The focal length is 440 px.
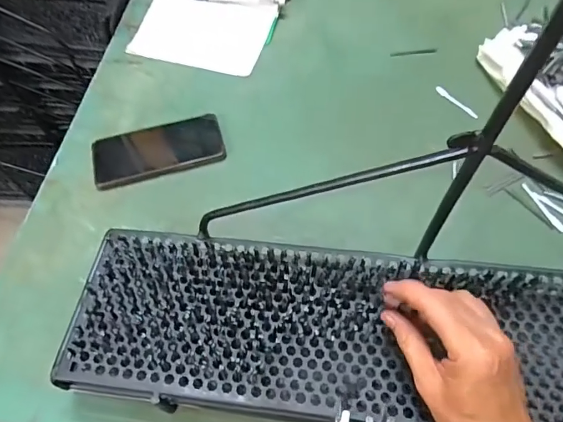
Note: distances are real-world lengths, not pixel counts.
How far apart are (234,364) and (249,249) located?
3.98 inches

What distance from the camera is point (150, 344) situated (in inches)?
14.71

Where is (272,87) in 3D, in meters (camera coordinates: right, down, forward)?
(-0.013, -0.172, 0.621)

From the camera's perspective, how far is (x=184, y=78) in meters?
0.649

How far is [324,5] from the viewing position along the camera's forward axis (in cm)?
71.8

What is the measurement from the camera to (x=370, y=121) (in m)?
0.601

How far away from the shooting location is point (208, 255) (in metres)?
0.413

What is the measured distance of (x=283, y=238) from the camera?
488mm

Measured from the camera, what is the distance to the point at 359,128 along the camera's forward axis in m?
0.594

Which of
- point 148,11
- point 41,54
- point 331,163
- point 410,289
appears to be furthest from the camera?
point 41,54

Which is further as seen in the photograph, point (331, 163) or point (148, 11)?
point (148, 11)

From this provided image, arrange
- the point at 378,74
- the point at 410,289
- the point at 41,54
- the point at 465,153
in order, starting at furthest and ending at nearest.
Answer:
1. the point at 41,54
2. the point at 378,74
3. the point at 410,289
4. the point at 465,153

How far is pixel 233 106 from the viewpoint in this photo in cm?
60.0

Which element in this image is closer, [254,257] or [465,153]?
[465,153]

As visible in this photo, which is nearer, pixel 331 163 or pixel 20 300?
pixel 20 300

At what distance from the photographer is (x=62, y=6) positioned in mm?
991

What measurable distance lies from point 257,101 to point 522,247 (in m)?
0.373

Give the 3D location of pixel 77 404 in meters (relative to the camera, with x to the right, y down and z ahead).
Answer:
(-0.186, 0.177, 0.407)

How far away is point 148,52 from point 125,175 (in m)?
0.231

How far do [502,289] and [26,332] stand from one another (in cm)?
45.1

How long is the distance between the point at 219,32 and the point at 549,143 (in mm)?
486

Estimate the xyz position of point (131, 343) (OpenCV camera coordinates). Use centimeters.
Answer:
(-12.6, 11.1, 37.5)

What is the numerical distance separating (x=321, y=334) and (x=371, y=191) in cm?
19.0
